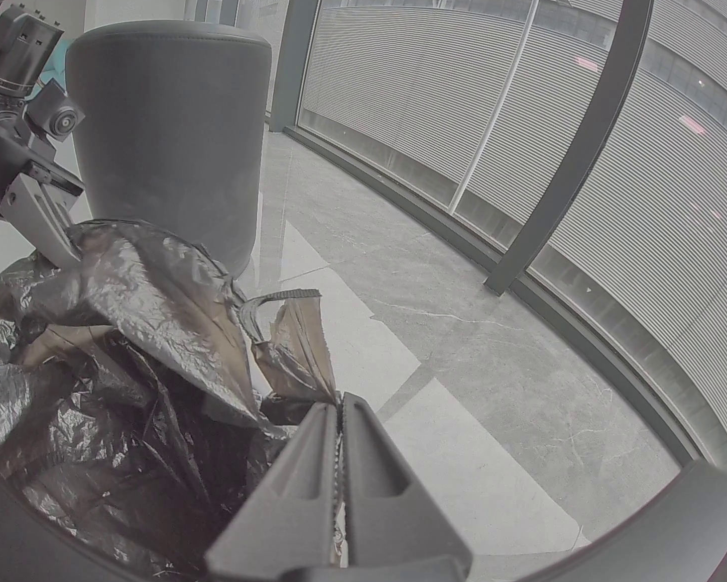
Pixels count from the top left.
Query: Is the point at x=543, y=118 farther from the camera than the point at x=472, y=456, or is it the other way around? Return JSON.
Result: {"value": "point at x=543, y=118"}
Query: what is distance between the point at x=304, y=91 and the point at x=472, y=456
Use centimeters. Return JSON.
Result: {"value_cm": 171.8}
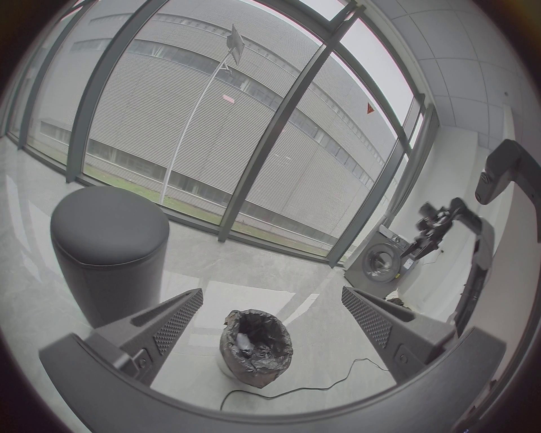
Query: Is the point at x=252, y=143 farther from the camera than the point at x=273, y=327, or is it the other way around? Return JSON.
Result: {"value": "point at x=252, y=143"}
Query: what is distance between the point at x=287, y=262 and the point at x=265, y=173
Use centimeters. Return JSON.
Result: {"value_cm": 86.3}
